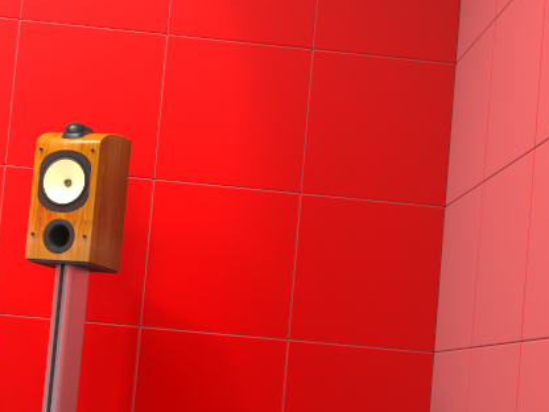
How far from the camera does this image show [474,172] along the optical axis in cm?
368

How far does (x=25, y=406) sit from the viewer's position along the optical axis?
12.5 ft

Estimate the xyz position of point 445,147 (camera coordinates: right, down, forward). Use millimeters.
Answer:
(585, -198, 4070)

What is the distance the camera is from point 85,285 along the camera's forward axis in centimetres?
347

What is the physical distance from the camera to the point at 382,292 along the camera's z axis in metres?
3.98

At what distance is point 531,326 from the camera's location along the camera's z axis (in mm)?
2906

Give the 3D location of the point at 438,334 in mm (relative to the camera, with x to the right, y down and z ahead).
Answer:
(551, 432, 3920)

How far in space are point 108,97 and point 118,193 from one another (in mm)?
591

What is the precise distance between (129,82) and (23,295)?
805 mm

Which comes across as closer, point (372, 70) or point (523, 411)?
point (523, 411)

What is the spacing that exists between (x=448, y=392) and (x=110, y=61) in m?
1.58

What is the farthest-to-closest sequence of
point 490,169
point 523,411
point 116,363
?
point 116,363 > point 490,169 > point 523,411

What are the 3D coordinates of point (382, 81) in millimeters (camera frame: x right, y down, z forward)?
(368, -424, 4087)

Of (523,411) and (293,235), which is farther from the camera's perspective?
(293,235)

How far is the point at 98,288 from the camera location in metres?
3.90

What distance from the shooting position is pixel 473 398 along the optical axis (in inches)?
133

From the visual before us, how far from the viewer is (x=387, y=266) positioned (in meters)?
3.99

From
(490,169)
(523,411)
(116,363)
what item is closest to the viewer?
(523,411)

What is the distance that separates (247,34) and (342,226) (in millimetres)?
731

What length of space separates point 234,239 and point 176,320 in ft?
1.10

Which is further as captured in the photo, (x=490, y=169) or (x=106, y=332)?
(x=106, y=332)

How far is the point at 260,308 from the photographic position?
12.9ft

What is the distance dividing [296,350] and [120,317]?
600 mm
